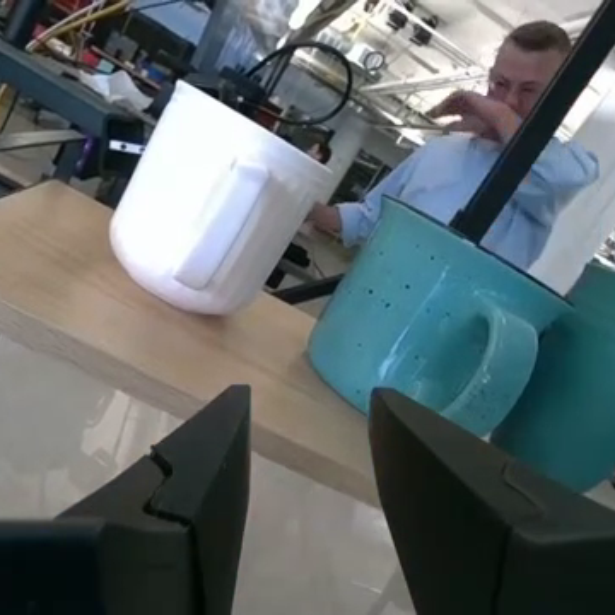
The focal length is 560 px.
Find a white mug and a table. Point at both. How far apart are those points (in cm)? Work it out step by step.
White mug: at (216, 195), depth ≈ 23.4 cm
Table: at (70, 257), depth ≈ 25.7 cm
Gap across the image ≈ 7.3 cm
Depth gap = 25.7 - 23.4 = 2.3 cm
Total distance = √(gap across the image² + depth gap²) = √(7.3² + 2.3²) = 7.7 cm
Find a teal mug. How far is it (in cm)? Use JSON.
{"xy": [438, 333], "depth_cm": 25.3}
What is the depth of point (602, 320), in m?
0.28
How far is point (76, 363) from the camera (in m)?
0.20
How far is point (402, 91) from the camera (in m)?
4.11
